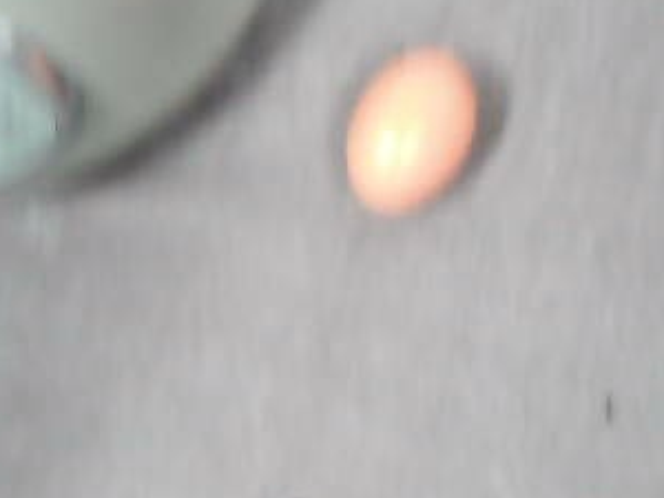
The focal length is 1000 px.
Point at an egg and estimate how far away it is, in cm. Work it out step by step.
Location: (415, 122)
Edges: (389, 214), (435, 50)
Span in the image = √((435 − 389)² + (214 − 50)²) = 170 px
Physical span ≈ 6.2 cm
Depth = focal length × physical span ÷ span in the image = 1000 × 6.2 ÷ 170 = 36.5 cm
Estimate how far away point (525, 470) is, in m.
0.338
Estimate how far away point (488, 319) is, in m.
0.358
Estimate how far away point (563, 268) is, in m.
0.356
